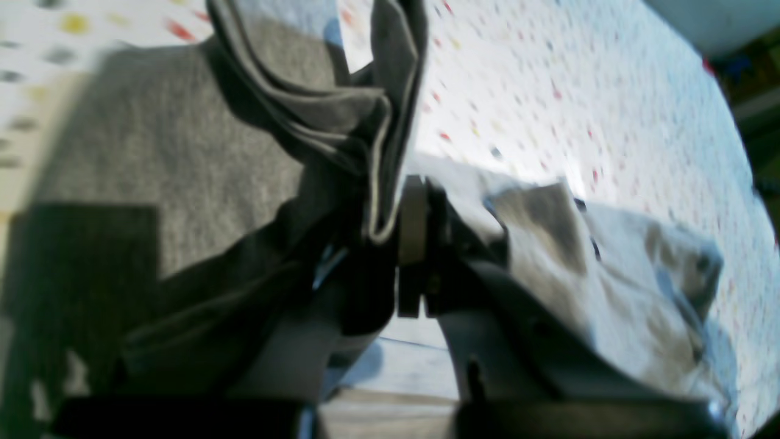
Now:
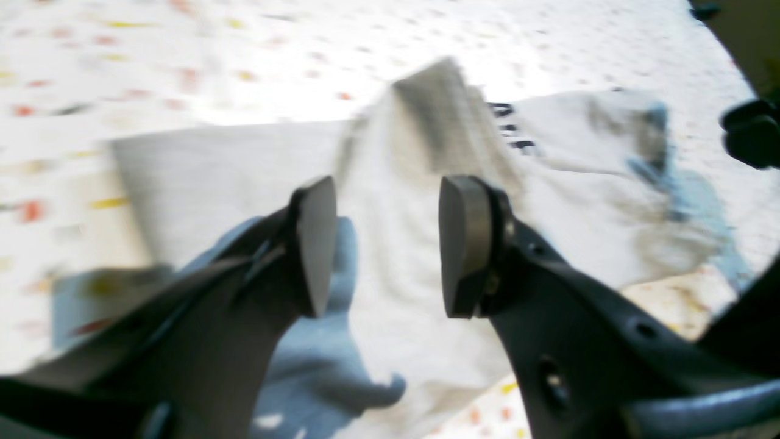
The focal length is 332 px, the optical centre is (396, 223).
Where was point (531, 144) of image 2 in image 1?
[596, 247]
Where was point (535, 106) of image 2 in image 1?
[603, 214]
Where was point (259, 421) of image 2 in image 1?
hidden
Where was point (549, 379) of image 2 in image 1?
on the gripper
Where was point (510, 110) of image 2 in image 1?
[581, 206]
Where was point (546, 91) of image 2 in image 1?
[615, 203]
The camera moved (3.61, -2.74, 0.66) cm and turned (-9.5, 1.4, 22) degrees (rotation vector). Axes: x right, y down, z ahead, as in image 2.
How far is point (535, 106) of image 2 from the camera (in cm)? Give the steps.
Same point in image 1: (603, 214)
Lens distortion: small
Corrected for the turn = (603, 214) rotated by (9.5, -1.4, -22) degrees = (570, 82)
Parallax in x = 570 - 535 = 35 px
Pixels from centre = 570 - 396 = 174 px
Depth = (focal length × move right - pixels from centre × move ahead) / parallax = (332 × 3.61 - 174 × 0.66) / 35 = (1198.52 - 114.84) / 35 = 1083.68 / 35 = 31.0 cm
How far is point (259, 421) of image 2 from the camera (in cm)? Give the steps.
Same point in image 1: hidden, so can't triangulate
Depth by eye ≈ 15.8 cm
